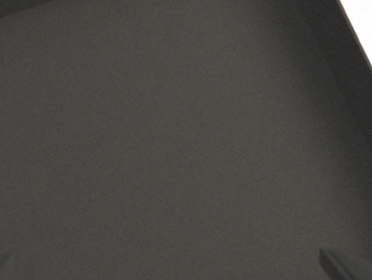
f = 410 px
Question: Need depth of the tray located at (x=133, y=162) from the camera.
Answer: 232 millimeters.

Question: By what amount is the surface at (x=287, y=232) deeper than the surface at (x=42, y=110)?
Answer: 34 millimeters.

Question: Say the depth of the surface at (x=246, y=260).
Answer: 244 millimeters.

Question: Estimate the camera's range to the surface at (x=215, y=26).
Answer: 258 millimeters.

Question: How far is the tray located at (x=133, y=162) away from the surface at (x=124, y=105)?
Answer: 34 millimeters.

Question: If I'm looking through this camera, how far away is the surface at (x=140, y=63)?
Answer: 241 millimeters.

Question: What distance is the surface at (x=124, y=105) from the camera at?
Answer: 234 millimeters.

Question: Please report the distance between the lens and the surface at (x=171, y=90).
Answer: 244 millimeters.

